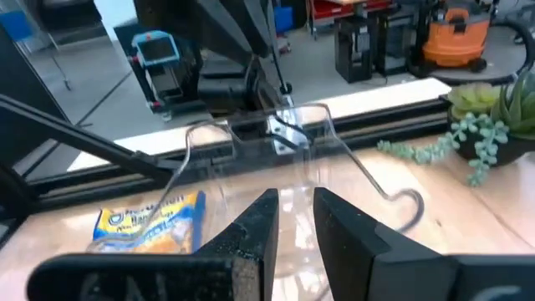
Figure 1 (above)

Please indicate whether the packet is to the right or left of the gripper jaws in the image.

left

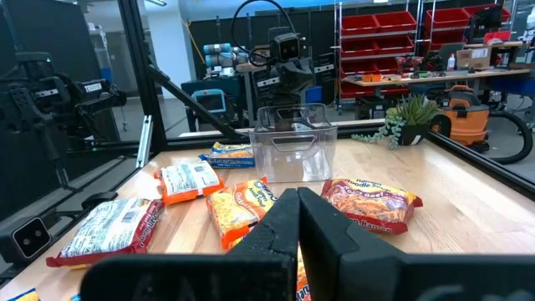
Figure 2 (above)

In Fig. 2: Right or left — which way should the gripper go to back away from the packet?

left

